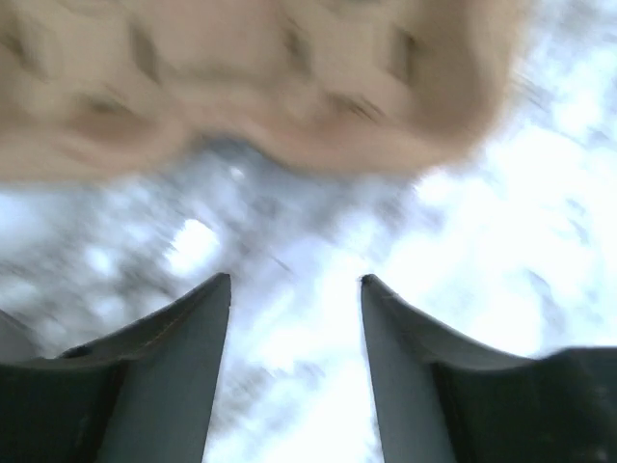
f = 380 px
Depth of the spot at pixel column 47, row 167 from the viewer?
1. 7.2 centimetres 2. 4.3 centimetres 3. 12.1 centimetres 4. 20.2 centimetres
3
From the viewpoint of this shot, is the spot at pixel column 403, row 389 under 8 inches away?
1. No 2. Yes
2
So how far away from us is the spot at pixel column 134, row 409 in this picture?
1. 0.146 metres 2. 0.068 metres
2
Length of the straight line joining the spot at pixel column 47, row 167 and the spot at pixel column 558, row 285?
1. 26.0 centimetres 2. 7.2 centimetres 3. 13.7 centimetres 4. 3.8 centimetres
1
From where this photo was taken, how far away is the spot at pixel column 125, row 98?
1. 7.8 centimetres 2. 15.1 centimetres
2
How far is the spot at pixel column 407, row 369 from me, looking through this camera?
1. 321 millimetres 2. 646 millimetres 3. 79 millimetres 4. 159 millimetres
3
